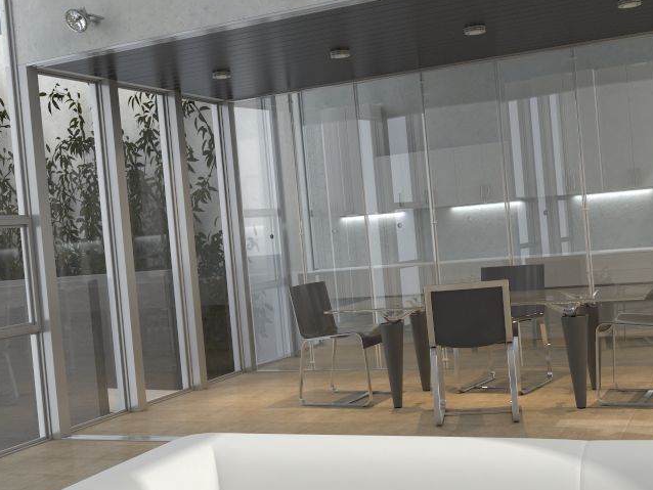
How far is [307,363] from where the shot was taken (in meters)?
8.73

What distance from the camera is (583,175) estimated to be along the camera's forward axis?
24.7 ft

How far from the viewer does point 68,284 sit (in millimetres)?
6886

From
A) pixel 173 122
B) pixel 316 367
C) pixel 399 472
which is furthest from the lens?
pixel 316 367

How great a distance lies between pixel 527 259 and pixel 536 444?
18.3ft

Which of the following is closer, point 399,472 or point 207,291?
point 399,472

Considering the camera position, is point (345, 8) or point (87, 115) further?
point (87, 115)

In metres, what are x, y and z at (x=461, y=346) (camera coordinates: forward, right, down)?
(5.85, 0.87, 0.66)

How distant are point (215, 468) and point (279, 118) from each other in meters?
6.32

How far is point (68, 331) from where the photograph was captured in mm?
6848

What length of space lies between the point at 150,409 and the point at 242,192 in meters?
2.51

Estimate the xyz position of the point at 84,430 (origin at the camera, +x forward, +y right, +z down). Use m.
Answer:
(6.81, -1.81, 1.39)

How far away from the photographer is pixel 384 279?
840cm

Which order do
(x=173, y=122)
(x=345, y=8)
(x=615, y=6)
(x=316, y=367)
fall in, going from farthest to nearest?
(x=316, y=367) > (x=173, y=122) > (x=615, y=6) > (x=345, y=8)

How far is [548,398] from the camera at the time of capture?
645 cm

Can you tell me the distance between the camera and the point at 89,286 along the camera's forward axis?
7105 millimetres

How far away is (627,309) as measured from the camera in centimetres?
746

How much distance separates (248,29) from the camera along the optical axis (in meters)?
5.99

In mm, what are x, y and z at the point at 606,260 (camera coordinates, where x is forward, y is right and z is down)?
(7502, 2325, 128)

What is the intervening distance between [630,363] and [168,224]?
13.6 feet

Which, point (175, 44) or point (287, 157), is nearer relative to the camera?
point (175, 44)

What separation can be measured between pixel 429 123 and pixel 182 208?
234 centimetres

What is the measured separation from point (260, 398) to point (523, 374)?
7.17 feet
